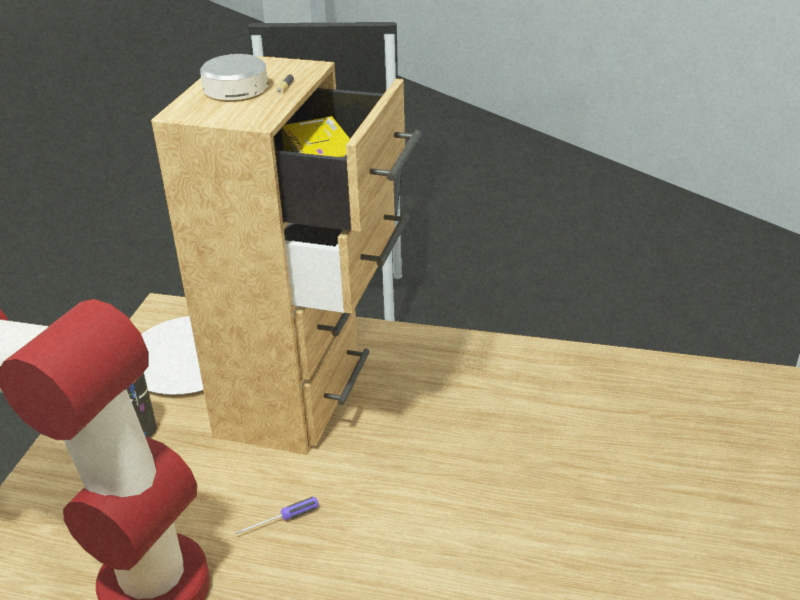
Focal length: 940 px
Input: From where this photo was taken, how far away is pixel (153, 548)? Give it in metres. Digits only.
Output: 1.14
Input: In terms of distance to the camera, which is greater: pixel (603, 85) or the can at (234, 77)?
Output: pixel (603, 85)
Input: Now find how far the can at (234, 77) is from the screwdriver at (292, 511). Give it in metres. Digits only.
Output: 0.60
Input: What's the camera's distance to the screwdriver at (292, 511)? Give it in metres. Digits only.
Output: 1.32
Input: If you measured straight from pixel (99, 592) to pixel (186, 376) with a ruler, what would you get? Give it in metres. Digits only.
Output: 0.47
